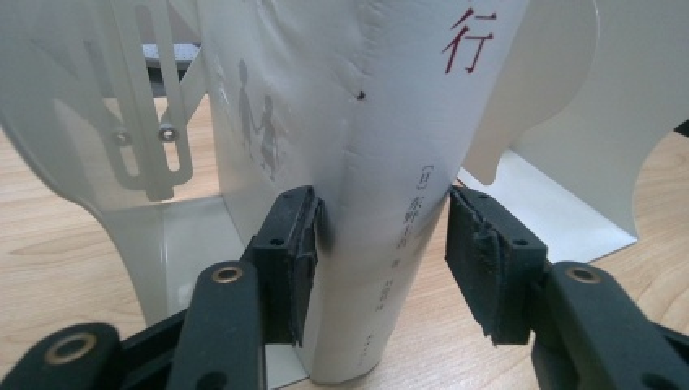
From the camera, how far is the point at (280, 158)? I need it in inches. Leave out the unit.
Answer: 4
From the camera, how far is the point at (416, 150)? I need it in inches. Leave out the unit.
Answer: 3
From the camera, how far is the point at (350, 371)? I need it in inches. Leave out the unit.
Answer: 6
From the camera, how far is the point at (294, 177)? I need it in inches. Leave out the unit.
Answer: 4
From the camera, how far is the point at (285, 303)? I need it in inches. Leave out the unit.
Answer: 3
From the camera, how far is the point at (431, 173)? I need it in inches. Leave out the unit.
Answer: 3
